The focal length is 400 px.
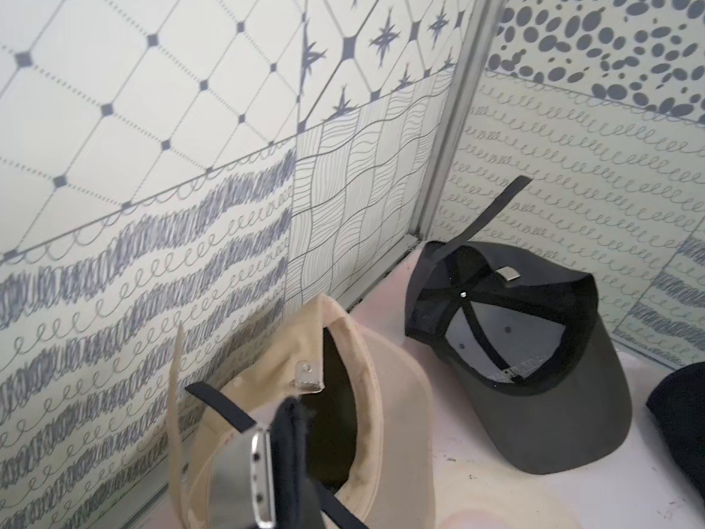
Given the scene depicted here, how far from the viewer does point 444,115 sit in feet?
2.242

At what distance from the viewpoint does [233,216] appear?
1.061 ft

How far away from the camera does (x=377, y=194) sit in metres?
0.584

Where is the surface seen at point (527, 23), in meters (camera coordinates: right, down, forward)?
(0.228, -0.305, 0.606)

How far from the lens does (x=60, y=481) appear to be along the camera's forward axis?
0.886 feet

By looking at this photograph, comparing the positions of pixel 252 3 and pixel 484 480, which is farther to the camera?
pixel 484 480

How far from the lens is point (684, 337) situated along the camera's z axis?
0.672 metres

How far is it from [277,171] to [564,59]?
1.502 feet

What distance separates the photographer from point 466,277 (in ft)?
1.902

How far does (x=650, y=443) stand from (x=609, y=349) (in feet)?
0.392

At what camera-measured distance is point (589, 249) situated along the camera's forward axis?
0.687 m

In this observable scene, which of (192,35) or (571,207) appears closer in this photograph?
(192,35)

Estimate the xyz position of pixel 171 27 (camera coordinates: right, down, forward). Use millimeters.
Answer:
(-102, -124, 215)

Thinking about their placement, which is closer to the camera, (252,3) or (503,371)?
(252,3)

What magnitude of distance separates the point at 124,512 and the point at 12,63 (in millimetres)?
353

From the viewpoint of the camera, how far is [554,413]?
18.67 inches

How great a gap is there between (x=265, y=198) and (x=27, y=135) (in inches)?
7.78
